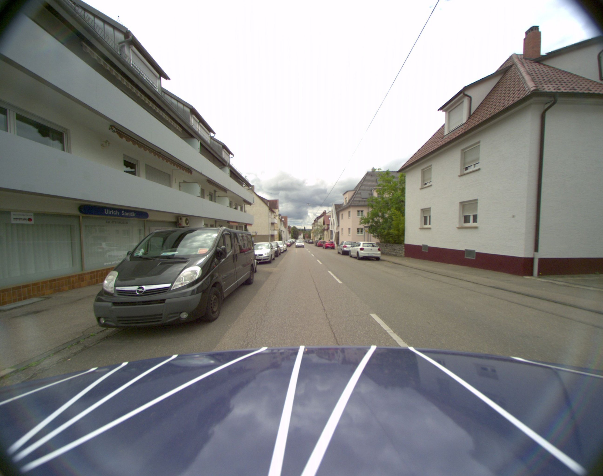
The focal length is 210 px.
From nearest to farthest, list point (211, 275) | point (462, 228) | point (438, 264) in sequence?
point (211, 275)
point (462, 228)
point (438, 264)

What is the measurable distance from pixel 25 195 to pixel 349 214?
116 feet

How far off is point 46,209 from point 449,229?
17.5 m

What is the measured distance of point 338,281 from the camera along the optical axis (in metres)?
8.37

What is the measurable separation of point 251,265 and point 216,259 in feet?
11.1

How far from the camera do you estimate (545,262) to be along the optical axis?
8.44 metres

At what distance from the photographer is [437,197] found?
1364 centimetres

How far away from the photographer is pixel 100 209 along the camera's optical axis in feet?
21.4

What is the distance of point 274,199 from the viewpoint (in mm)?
61013

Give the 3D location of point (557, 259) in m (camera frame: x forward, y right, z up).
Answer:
(8.43, 10.13, -0.75)

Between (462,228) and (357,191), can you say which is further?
(357,191)

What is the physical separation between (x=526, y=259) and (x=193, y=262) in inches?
466

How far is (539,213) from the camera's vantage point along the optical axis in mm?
8213

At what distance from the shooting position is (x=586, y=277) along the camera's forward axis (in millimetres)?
8485

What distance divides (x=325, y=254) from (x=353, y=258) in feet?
13.5

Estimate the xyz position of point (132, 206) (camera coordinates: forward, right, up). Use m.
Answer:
(7.66, -6.17, 1.23)

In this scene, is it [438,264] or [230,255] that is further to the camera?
[438,264]

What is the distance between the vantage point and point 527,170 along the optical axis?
829cm

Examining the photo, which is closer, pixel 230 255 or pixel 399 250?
pixel 230 255

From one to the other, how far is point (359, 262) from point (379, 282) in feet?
23.3

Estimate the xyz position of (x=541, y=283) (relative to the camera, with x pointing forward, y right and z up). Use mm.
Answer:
(7922, 8916, -1603)

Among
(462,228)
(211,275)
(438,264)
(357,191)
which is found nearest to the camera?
(211,275)

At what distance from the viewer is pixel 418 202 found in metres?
15.8
